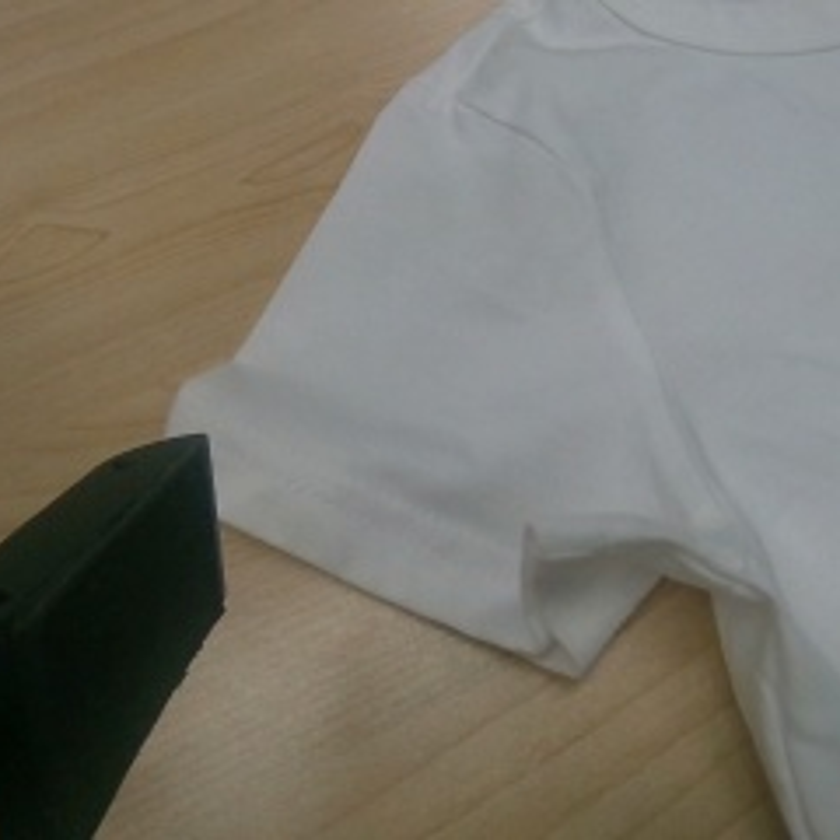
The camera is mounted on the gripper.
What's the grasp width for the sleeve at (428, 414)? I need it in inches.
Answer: The real width of the sleeve at (428, 414) is roughly 4.2 in.
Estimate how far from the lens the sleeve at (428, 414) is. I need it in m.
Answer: From the viewpoint of this photo, the sleeve at (428, 414) is 0.176 m away.
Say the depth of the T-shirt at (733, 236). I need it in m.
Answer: The T-shirt at (733, 236) appears at a camera distance of 0.199 m.
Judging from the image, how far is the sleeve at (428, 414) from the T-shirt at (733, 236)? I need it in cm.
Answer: The straight-line distance between the sleeve at (428, 414) and the T-shirt at (733, 236) is 9.4 cm.
